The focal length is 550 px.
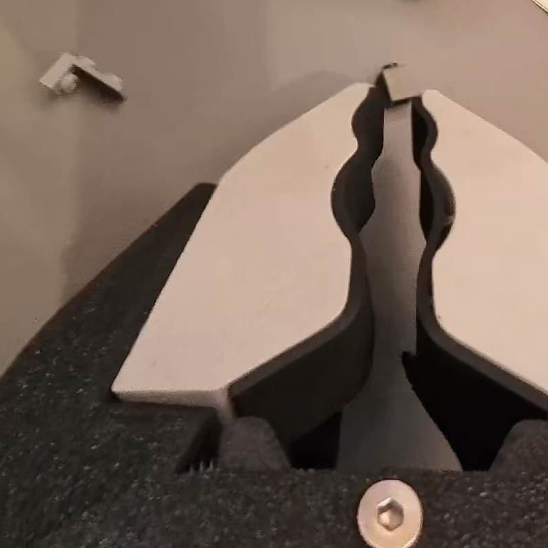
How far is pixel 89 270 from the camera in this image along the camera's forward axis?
0.15 metres

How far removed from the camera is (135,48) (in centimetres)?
15.1

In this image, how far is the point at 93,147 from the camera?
0.496ft

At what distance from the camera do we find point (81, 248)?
0.15 meters

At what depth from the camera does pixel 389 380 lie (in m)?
0.15

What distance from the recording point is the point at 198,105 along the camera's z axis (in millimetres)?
151

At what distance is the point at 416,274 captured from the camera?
15.4 cm

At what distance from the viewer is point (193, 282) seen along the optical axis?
0.08 metres
